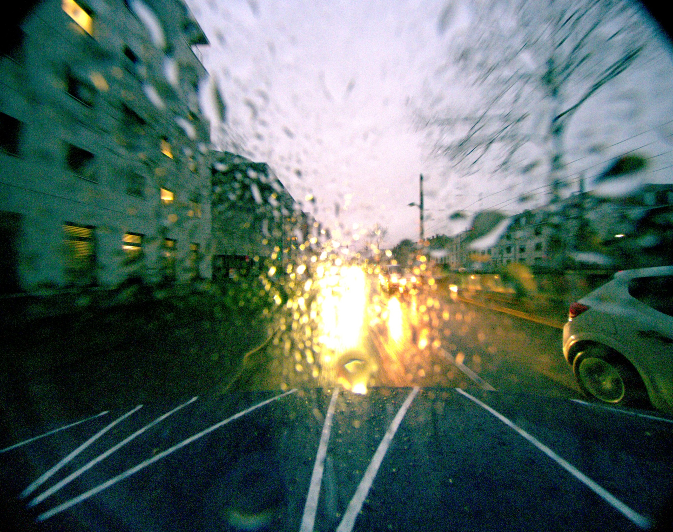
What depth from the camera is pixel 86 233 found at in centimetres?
1135

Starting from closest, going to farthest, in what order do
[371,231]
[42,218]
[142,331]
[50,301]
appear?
1. [142,331]
2. [50,301]
3. [42,218]
4. [371,231]

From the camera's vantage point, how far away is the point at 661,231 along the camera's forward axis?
4.35m

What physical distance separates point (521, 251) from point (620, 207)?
17984 mm

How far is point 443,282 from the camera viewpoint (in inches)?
758

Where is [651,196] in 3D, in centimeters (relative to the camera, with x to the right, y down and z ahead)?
(4520, -1038, 3410)

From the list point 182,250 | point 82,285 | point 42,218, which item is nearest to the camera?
point 42,218

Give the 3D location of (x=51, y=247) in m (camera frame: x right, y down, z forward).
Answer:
(-11.78, -0.85, 9.71)

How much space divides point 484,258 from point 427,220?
5821 cm

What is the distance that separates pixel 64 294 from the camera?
10148mm

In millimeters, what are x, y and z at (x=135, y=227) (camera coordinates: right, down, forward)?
(-11635, -2354, 13600)

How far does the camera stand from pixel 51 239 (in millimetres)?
9701

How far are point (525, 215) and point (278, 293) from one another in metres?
59.0

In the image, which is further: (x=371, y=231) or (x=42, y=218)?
(x=371, y=231)

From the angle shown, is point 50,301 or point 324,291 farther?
point 324,291

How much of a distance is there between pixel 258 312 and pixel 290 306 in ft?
4.71

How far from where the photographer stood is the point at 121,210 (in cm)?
1273

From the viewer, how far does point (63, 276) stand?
1010 cm

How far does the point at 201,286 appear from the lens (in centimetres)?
1655

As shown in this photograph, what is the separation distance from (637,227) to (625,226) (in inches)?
11.6

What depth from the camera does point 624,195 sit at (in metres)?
36.0

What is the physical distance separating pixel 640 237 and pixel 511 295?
3813mm

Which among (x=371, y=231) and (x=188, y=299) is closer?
(x=188, y=299)
